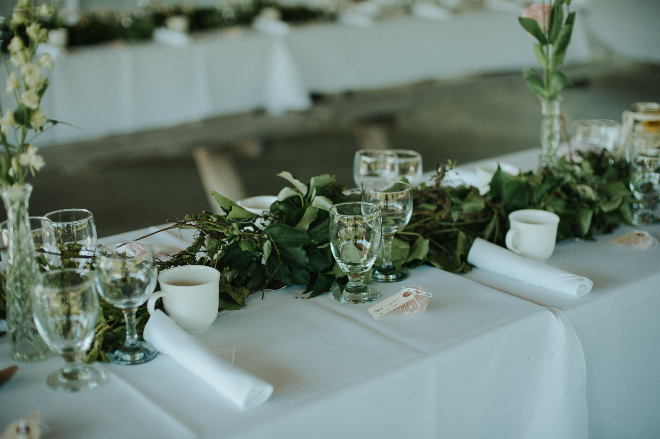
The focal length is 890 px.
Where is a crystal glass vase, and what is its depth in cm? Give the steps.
Position in the image: (550, 131)
Endpoints: (548, 167), (551, 98)
Apparent size = sqrt((551 - 548)**2 + (167 - 98)**2) = 69 px
Real size ~ 14.0 cm
Depth = focal length * real size / apparent size = 890 * 14.0 / 69 = 180.6 cm
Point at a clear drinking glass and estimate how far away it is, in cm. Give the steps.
Position in the image: (127, 292)
Endpoints: (123, 244), (134, 363)
Apparent size = sqrt((134 - 123)**2 + (363 - 244)**2) = 120 px
Real size ~ 15.7 cm
Depth = focal length * real size / apparent size = 890 * 15.7 / 120 = 116.4 cm
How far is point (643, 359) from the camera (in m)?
1.474
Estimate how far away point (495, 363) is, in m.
1.274
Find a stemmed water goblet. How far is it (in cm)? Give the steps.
Position in the image: (68, 324)
Endpoints: (60, 270), (77, 390)
Apparent size = sqrt((77 - 60)**2 + (390 - 270)**2) = 121 px
Real size ~ 15.1 cm
Depth = focal length * real size / apparent size = 890 * 15.1 / 121 = 111.1 cm
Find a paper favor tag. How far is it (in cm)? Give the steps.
Position in the image: (391, 303)
Endpoints: (371, 313), (413, 292)
Apparent size = sqrt((413 - 371)**2 + (313 - 292)**2) = 47 px
Real size ~ 7.1 cm
Depth = focal length * real size / apparent size = 890 * 7.1 / 47 = 134.4 cm
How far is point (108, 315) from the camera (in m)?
1.251
